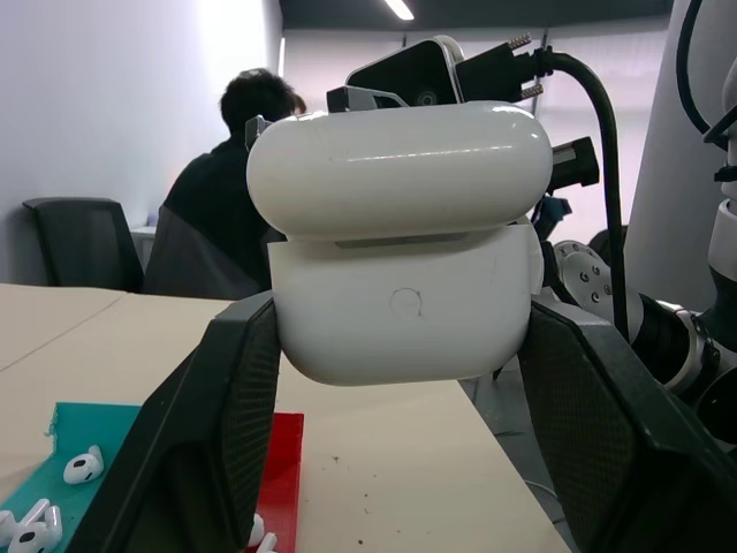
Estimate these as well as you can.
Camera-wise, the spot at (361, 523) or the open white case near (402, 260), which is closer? The open white case near (402, 260)
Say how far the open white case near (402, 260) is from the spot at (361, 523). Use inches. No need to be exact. About 9 inches
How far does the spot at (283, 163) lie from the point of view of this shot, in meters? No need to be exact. About 0.08 meters
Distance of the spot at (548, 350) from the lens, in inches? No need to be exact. About 3 inches
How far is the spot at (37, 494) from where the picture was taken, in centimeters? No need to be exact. About 25 centimeters
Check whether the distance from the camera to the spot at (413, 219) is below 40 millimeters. No
